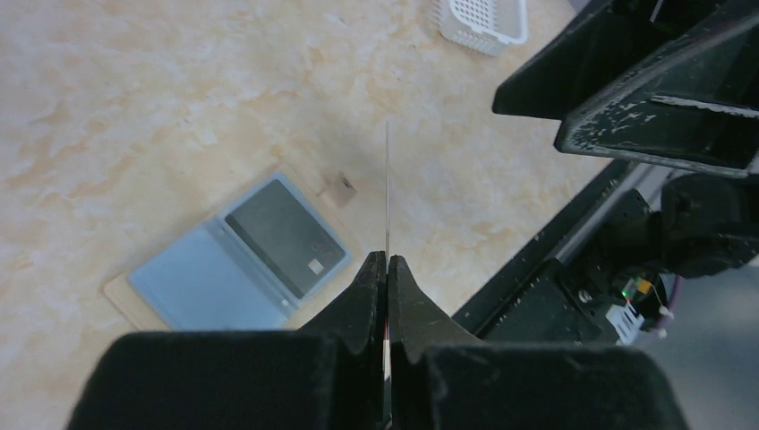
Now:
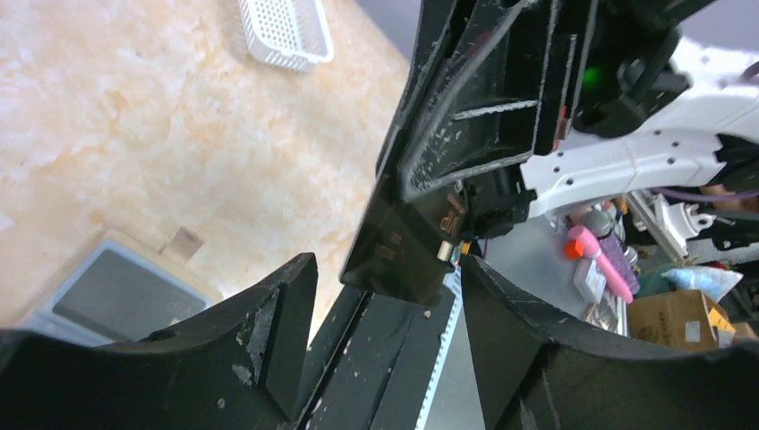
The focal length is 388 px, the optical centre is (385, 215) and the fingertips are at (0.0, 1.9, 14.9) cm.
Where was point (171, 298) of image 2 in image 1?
[317, 239]
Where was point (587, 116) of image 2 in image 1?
out of view
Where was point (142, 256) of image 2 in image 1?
[303, 194]
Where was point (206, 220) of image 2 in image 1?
[364, 177]
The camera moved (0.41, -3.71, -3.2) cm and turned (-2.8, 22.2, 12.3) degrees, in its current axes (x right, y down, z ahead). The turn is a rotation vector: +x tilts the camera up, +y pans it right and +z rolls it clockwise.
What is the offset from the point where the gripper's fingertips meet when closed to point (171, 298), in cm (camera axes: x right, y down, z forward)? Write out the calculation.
In image 1: (317, 239)
Lens distortion: small
Without the rotation = (317, 239) rotated by (2.8, -22.2, -12.3) degrees = (149, 256)
Parallax in y = 256 - 298 = -42 px
Pixels from centre = 256 - 215 = 41 px
Depth = (focal length * move down - pixels from centre * move ahead) / parallax = (388 * (-3.71) - 41 * (-3.2)) / (-42) = (-1439.48 - (-131.2)) / (-42) = -1308.28 / (-42) = 31.1 cm
Right of the camera: about -17.3 cm
Down from the camera: about 6.8 cm
Offset = (right, down, depth) - fingertips = (-17.3, 6.8, 31.1) - (0.0, 1.9, 14.9) = (-17.3, 4.9, 16.2) cm
If I closed now, would that point be between the fingertips? no
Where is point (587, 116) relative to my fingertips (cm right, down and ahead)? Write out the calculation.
In image 1: out of view, so can't triangulate
Depth by eye: about 26.1 cm
Right of the camera = (x - centre x) * depth / focal length = (587 - 385) * 26.1 / 388 = 13.6 cm
Down from the camera = (y - centre y) * depth / focal length = (116 - 215) * 26.1 / 388 = -6.7 cm
Offset = (right, down, depth) - fingertips = (13.6, -6.7, 26.1) - (0.0, 1.9, 14.9) = (13.6, -8.6, 11.2) cm
If I closed now, would that point be between the fingertips? no
